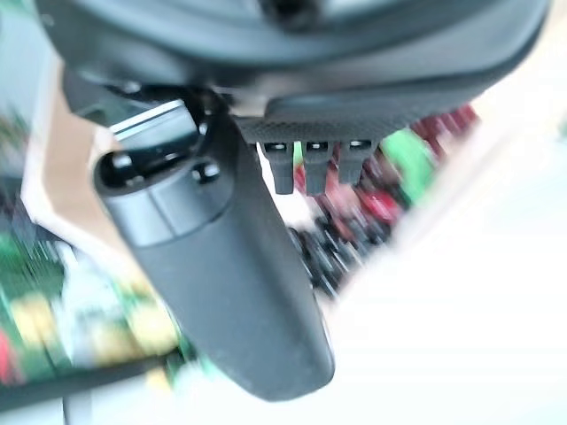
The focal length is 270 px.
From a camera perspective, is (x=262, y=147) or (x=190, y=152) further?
(x=262, y=147)

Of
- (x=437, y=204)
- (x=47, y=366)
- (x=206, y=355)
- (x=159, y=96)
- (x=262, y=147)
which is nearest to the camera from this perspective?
(x=159, y=96)

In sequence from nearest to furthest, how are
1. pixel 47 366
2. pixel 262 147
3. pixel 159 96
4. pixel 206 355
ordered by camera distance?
pixel 159 96 < pixel 206 355 < pixel 262 147 < pixel 47 366

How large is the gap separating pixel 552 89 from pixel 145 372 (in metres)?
0.387

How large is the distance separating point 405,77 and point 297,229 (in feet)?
0.891

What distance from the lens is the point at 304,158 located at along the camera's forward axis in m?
0.131

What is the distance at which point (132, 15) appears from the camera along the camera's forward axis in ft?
0.115

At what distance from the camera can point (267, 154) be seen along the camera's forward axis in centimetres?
12.7

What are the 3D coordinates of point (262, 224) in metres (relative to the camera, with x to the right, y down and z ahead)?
(-0.004, 0.001, 0.061)

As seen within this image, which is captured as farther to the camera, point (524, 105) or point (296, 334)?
point (524, 105)

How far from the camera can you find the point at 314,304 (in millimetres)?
87

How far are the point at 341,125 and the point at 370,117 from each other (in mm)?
11

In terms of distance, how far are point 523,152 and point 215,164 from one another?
0.800ft

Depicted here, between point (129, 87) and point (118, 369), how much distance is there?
23.6 centimetres

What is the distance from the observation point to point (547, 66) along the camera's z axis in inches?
8.31

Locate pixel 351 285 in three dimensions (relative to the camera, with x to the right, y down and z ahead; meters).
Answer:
(0.075, 0.069, 0.284)

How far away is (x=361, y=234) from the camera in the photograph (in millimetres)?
277

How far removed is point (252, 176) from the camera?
0.061m

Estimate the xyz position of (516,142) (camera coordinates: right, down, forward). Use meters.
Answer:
(0.186, -0.062, 0.209)

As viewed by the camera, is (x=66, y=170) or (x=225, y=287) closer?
(x=225, y=287)

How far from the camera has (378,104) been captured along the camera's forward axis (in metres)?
0.053

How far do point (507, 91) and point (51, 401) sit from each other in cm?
42.6

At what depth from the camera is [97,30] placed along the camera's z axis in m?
0.037
